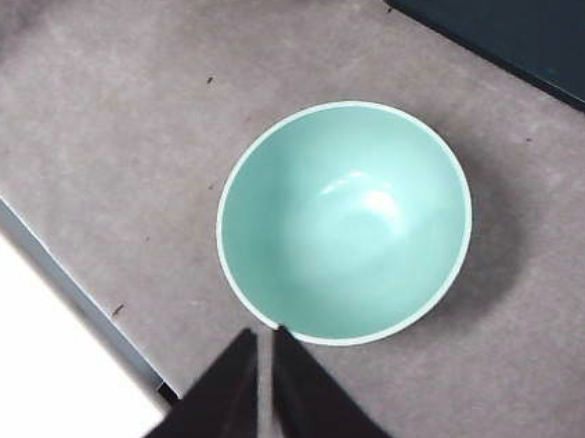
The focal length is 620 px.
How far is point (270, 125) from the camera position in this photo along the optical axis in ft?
1.26

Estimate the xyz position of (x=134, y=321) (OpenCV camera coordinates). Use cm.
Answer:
(-9.3, 6.0, 36.4)

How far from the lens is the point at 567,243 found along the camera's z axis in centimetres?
31.7

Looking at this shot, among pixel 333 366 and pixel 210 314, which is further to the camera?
pixel 210 314

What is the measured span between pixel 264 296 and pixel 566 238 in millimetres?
153

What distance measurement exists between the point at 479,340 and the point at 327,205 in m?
0.11

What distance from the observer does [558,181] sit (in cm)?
32.7

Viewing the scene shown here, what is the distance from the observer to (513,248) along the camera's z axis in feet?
1.06

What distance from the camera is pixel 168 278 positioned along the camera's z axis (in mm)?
368

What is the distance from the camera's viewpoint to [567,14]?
1.150 ft

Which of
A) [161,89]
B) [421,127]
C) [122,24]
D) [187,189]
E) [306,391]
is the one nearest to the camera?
[306,391]

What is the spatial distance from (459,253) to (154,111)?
0.731ft

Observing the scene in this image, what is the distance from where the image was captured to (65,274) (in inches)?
15.48

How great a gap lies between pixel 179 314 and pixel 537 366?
0.621 feet

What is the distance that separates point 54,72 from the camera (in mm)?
446

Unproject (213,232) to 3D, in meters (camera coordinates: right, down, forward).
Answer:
(-0.047, 0.008, 0.371)

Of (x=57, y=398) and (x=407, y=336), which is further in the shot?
(x=57, y=398)

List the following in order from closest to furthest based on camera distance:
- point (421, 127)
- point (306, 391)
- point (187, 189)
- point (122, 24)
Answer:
point (306, 391)
point (421, 127)
point (187, 189)
point (122, 24)

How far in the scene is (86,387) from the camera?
359 millimetres

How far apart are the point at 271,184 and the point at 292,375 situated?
0.25 metres

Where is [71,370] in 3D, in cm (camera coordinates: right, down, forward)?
(-13.0, 9.0, 36.5)

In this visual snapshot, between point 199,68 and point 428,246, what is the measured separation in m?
0.19

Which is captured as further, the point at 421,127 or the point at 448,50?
the point at 448,50
